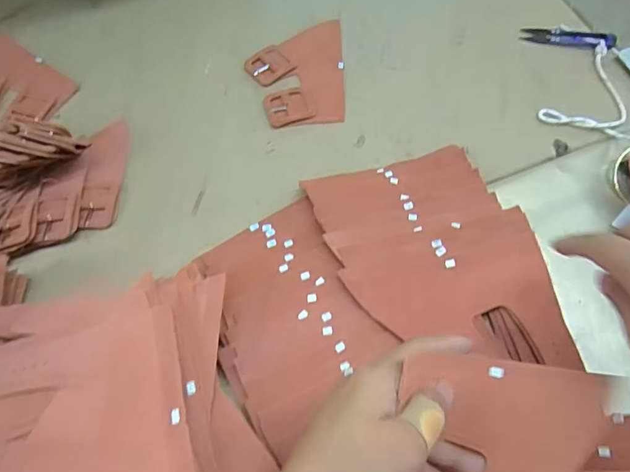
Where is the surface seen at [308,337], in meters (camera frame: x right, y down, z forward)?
(-0.005, 0.081, 0.353)

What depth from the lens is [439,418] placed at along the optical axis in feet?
0.753

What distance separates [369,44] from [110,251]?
0.369 m

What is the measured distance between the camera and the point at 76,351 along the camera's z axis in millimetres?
303

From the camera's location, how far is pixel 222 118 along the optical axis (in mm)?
491

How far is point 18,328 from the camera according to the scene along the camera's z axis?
325mm

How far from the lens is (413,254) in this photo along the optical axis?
387 millimetres

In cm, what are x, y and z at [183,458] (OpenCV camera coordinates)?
(-7.9, 13.4, 26.6)

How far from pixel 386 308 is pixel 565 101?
0.314 metres

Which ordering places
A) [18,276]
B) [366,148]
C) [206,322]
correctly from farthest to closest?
[366,148]
[18,276]
[206,322]

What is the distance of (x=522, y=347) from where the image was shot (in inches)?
14.24

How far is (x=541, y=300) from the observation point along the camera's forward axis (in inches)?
14.35

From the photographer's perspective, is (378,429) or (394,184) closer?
(378,429)

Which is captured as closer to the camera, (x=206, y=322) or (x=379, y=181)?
(x=206, y=322)

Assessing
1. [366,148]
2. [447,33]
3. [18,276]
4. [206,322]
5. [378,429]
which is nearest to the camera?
[378,429]

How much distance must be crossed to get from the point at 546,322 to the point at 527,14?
0.386m

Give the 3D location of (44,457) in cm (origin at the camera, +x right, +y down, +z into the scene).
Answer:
(-17.0, 13.9, 27.5)

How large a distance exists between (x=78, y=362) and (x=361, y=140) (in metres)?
0.329

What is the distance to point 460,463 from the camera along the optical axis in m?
0.260

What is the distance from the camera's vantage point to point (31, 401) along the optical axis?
286 millimetres

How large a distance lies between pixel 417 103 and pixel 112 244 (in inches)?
13.77

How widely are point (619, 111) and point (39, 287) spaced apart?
0.599 metres

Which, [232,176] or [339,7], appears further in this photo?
[339,7]
